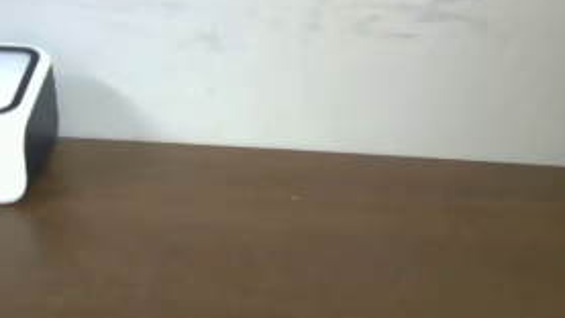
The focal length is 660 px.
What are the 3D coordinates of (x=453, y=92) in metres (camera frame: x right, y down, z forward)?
(0.159, -0.061, 0.604)

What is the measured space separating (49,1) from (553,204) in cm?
46.4

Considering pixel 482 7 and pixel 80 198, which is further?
pixel 482 7

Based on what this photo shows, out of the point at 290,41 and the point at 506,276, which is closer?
the point at 506,276

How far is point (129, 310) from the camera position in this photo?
0.40 meters

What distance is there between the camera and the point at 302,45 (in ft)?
1.96

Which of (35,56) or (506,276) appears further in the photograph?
(35,56)

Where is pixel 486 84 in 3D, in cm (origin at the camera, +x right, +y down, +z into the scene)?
(18.8, -6.8, 60.0)

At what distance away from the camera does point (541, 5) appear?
1.864 feet

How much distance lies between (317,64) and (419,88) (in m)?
0.10

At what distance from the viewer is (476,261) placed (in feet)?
1.52

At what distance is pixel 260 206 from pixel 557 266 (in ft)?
0.76

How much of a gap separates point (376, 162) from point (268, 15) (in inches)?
6.47

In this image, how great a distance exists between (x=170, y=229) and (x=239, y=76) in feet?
0.58

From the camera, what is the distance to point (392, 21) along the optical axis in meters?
0.58

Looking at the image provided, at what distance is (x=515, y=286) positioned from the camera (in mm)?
436

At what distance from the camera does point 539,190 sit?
22.83 inches

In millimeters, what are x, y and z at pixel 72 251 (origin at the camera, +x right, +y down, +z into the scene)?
(-141, 64, 463)

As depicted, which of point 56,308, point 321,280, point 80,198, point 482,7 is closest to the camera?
point 56,308

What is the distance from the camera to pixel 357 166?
611mm

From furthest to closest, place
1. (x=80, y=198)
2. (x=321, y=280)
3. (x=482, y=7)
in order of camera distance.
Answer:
(x=482, y=7), (x=80, y=198), (x=321, y=280)

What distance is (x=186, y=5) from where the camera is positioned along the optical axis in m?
0.59

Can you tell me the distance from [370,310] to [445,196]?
0.609ft
